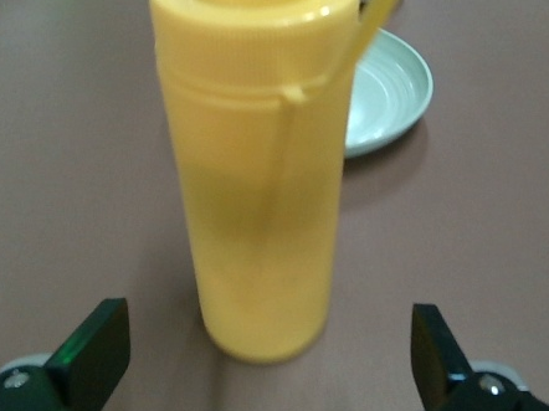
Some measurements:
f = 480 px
<question>Say whether the yellow bottle located at <255, 18> is less than 70 millimetres from the pincer tips. Answer yes or no.</question>
<answer>no</answer>
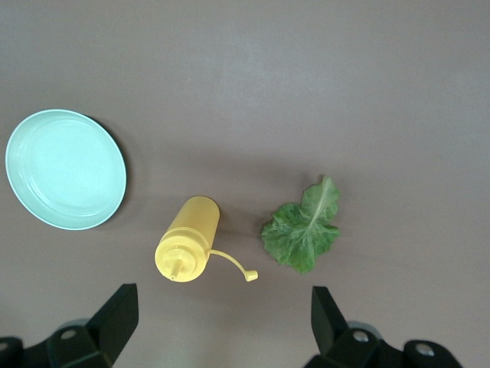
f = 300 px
<question>Say whether the leaf is less than 200 millimetres from the pincer tips. Answer yes or no.</question>
<answer>no</answer>
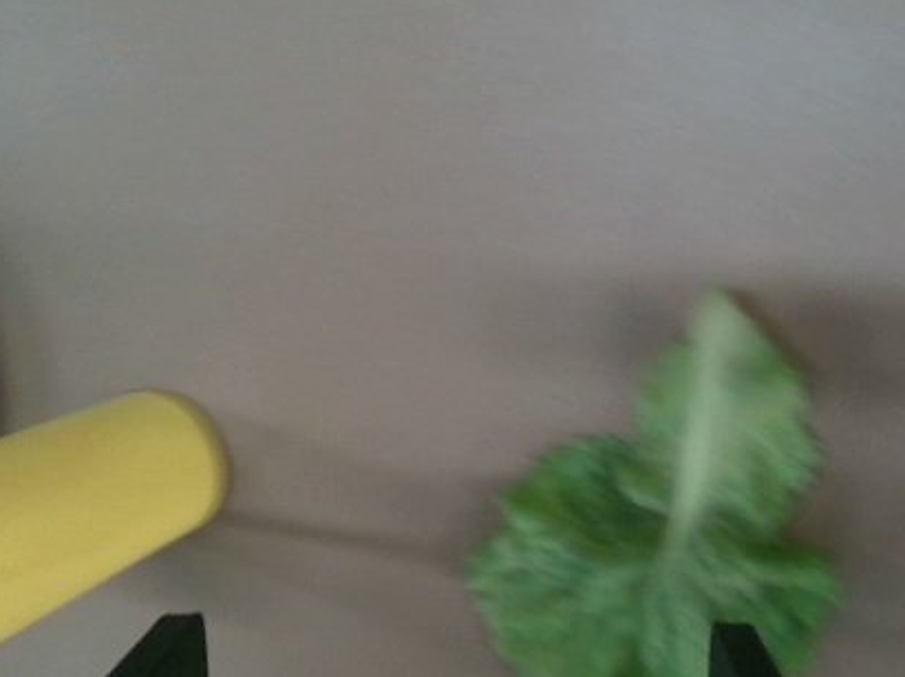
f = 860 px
<question>Say whether the green lettuce leaf is less than 80 millimetres from the pincer tips. Answer yes or no.</question>
<answer>no</answer>
